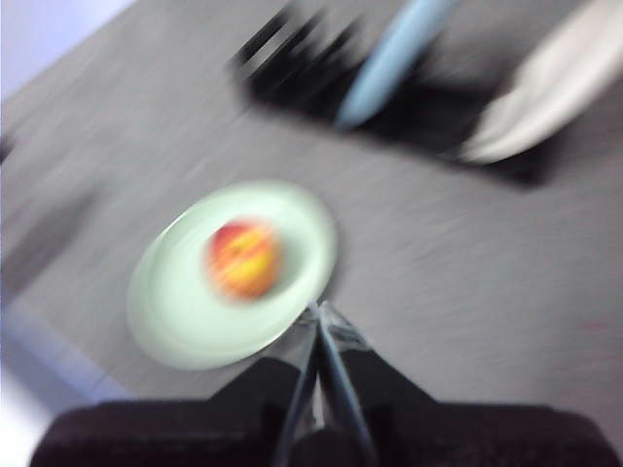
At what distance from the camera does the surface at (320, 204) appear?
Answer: The surface at (320, 204) sits about 505mm away.
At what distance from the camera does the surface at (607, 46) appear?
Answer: The surface at (607, 46) sits about 331mm away.
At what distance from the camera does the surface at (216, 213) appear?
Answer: The surface at (216, 213) sits about 519mm away.
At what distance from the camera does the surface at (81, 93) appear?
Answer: The surface at (81, 93) sits about 720mm away.
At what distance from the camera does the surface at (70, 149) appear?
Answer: The surface at (70, 149) sits about 639mm away.
